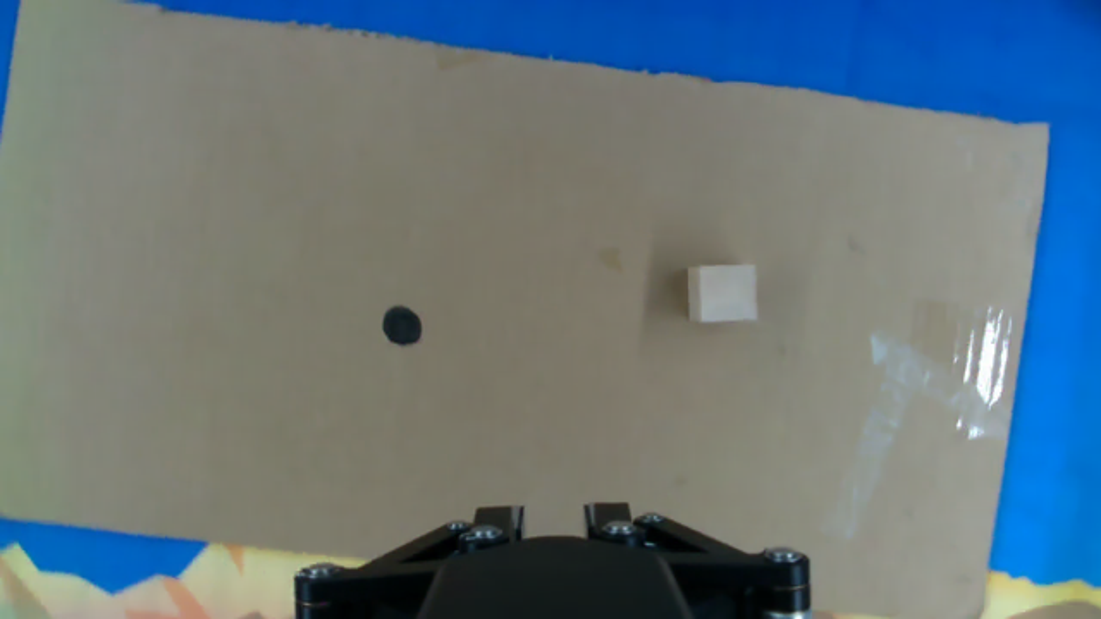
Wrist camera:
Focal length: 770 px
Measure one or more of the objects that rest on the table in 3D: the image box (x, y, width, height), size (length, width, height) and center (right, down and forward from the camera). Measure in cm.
white wooden block: [688, 265, 69, 58]; [3.6, 2.8, 3.3]; [9.2, -0.8, 42.3] cm

